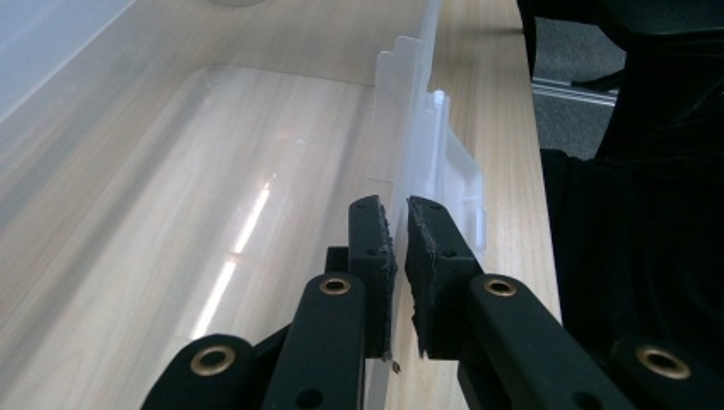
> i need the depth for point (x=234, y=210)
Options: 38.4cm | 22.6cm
22.6cm
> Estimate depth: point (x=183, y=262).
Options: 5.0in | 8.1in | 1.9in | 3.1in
8.1in
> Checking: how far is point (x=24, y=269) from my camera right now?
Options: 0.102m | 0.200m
0.200m
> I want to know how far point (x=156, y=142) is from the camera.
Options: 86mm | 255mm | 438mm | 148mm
255mm
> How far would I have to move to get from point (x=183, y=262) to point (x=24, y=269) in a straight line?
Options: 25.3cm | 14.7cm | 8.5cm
8.5cm
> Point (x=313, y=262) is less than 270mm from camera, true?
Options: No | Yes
Yes
